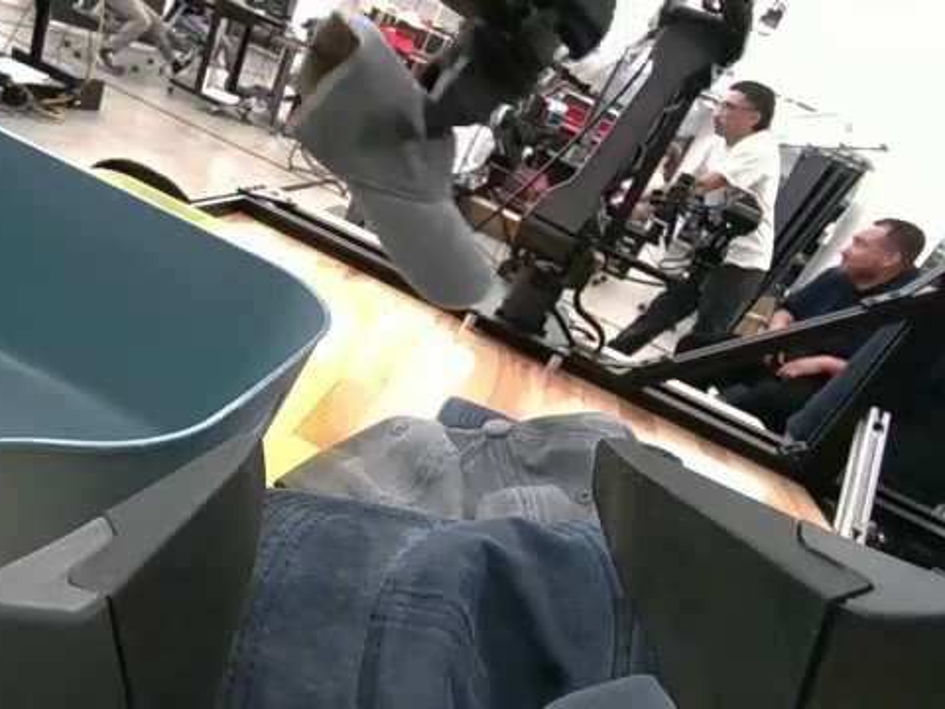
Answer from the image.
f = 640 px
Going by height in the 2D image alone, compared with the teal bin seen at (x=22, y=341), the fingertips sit lower.
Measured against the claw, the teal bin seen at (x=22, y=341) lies left.
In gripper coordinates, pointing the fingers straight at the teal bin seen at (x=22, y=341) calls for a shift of 8.3 inches left and 2.2 inches down.
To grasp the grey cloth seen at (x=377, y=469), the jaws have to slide left.
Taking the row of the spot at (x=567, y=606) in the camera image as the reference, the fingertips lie above it.
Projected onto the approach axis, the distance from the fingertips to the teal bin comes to 9.3 inches.
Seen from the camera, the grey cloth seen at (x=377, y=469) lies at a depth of 12.9 inches.
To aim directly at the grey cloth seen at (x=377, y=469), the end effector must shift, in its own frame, down.
